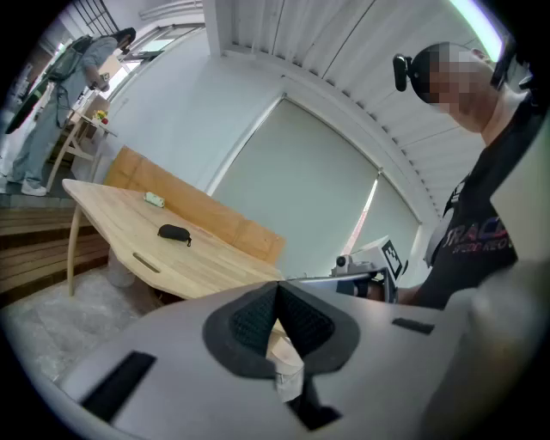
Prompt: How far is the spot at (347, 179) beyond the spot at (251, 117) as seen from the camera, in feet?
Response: 1.3 feet.

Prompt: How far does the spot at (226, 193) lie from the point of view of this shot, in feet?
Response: 3.8 feet.

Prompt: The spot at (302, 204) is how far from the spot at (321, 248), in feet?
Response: 1.8 feet.

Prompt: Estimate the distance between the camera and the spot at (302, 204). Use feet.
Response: 4.3 feet.

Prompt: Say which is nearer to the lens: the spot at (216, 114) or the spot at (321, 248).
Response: The spot at (216, 114).

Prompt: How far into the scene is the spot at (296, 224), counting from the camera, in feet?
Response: 4.3 feet.

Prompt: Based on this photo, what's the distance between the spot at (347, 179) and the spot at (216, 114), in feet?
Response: 5.2 feet.

